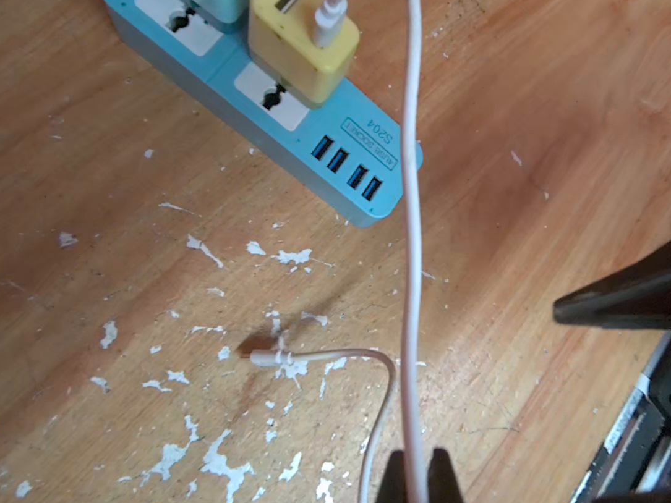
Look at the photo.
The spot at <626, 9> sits 0.301m from the camera.
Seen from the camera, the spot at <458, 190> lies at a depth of 0.259m.
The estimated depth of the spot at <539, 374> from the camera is 0.262m.
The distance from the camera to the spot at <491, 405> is 0.254m.
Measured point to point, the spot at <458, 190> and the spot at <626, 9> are 0.226m apart.
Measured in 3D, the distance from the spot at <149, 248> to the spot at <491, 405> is 0.211m.
